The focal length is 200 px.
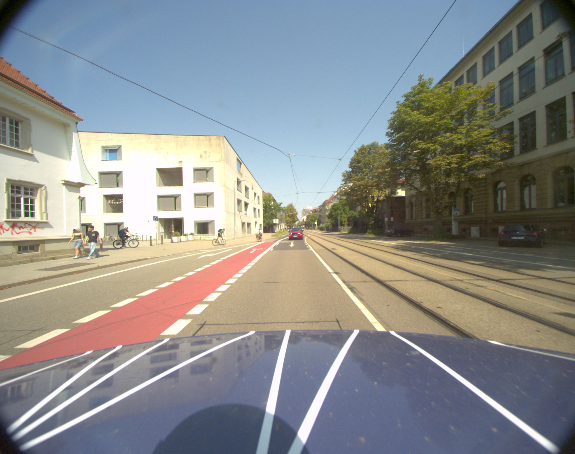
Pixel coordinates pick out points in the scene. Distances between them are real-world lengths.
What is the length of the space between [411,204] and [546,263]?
98.8 ft

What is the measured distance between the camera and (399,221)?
136 feet

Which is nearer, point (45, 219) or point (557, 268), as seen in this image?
point (557, 268)

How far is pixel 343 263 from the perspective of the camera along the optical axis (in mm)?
8290

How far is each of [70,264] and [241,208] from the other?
2479 cm

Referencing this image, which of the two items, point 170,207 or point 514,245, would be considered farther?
point 170,207

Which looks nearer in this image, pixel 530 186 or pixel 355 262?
pixel 355 262

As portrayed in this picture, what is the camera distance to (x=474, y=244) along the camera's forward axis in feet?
47.6

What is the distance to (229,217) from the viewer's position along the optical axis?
27.5 metres

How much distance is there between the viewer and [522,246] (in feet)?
41.6

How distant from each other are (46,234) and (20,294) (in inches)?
261

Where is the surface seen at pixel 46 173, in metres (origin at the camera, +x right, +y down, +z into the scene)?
(-12.43, -2.85, 10.39)

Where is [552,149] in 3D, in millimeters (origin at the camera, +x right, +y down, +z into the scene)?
(19488, -5875, 14914)

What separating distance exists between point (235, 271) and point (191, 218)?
2117cm

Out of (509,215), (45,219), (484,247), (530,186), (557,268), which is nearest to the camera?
(557,268)

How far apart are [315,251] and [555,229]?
18343 millimetres

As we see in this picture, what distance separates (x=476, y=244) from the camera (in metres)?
14.4

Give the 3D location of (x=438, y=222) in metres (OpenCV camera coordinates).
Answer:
(14.04, -0.64, 18.95)

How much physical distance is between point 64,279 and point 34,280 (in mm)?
717

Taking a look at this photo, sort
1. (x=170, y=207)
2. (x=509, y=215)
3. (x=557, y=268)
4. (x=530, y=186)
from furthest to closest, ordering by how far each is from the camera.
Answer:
(x=170, y=207) → (x=509, y=215) → (x=530, y=186) → (x=557, y=268)

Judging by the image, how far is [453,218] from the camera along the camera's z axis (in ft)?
80.1

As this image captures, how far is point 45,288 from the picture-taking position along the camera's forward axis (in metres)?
6.41

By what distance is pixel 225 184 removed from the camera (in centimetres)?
2615
